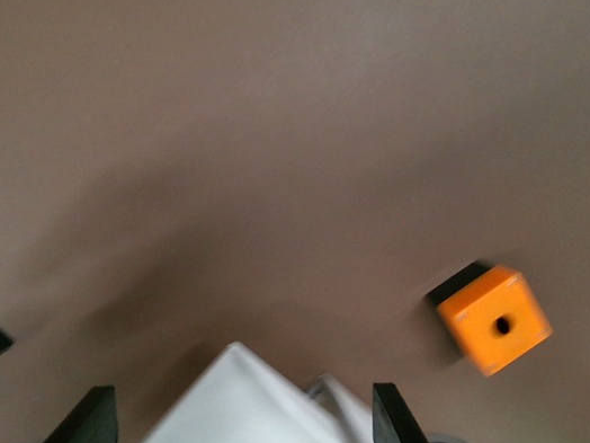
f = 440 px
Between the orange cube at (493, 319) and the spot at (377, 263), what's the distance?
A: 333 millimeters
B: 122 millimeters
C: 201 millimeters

B: 122 millimeters

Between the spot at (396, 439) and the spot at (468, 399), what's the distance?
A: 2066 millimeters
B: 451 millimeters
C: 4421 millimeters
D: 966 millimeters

B: 451 millimeters

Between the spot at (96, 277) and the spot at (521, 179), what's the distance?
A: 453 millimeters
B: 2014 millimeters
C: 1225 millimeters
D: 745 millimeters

A: 453 millimeters

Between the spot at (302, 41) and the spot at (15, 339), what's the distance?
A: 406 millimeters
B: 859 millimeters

A: 406 millimeters

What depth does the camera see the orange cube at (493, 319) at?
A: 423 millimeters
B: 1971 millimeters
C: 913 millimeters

A: 423 millimeters

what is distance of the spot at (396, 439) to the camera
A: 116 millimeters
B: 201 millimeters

A: 116 millimeters

